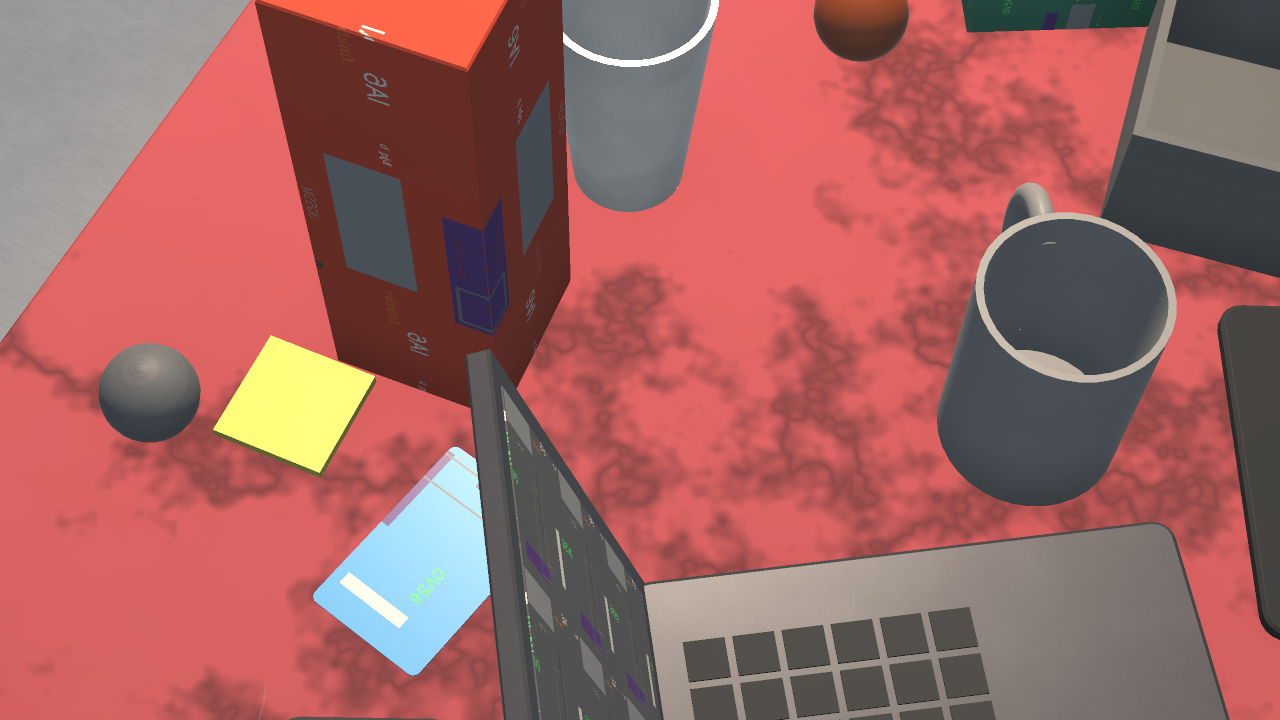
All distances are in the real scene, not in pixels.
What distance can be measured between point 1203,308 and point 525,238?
29.9 centimetres

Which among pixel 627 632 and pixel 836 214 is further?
pixel 836 214

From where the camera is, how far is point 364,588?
2.562ft

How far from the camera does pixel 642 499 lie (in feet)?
2.634

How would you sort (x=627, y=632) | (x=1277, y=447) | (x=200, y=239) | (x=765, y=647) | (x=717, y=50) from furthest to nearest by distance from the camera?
(x=717, y=50) > (x=200, y=239) > (x=1277, y=447) > (x=765, y=647) > (x=627, y=632)

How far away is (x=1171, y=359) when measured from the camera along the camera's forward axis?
83.9cm

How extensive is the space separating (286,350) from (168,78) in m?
1.257

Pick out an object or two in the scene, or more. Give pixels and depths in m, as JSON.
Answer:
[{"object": "card", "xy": [416, 568], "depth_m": 0.785}, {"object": "ball", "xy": [149, 392], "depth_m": 0.782}]

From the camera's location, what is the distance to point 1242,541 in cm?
79.7

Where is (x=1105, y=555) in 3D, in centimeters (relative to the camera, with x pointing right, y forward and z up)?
(18.1, 78.0, -7.6)

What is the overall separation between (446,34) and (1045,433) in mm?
278

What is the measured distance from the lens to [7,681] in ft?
2.496

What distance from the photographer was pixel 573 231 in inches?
34.15

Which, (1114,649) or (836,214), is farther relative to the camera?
(836,214)

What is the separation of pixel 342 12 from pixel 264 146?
0.265 meters

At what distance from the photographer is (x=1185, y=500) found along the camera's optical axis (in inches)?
31.72

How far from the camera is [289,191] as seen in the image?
87.6cm

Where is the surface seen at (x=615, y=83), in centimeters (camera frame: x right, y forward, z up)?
(-1.0, 78.1, 10.8)
